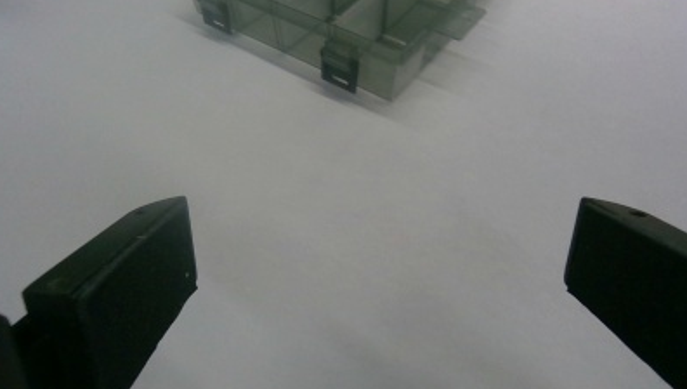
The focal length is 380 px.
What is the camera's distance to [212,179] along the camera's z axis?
219 millimetres

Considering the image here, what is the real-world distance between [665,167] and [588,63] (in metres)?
0.10

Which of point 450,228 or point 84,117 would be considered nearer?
point 450,228

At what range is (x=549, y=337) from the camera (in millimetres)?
169

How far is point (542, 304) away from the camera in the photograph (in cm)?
17.8

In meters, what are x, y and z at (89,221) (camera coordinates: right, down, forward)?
(-0.139, 0.015, 0.204)

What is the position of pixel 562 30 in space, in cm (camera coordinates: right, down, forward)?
(17.5, -13.1, 29.9)

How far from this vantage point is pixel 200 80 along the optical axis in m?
0.27

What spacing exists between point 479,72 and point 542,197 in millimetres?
108

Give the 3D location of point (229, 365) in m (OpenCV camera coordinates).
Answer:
(-0.049, 0.074, 0.163)

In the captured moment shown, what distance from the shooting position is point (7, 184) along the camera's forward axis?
0.22 metres

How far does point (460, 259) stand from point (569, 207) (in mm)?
73

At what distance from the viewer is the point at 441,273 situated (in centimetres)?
18.6

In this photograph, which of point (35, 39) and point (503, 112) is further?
point (35, 39)

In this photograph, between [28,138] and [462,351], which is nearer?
[462,351]

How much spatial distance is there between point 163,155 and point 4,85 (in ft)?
0.48

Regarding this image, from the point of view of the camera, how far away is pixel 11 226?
0.664ft

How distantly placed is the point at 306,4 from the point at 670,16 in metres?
0.30

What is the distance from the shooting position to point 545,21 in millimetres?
306

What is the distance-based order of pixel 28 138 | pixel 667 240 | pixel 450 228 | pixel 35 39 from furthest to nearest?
pixel 35 39
pixel 28 138
pixel 450 228
pixel 667 240

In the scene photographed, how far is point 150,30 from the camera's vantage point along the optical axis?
0.994 feet

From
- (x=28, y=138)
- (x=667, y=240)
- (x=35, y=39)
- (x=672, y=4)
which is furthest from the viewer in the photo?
(x=672, y=4)

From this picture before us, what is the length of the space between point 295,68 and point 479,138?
5.43 inches
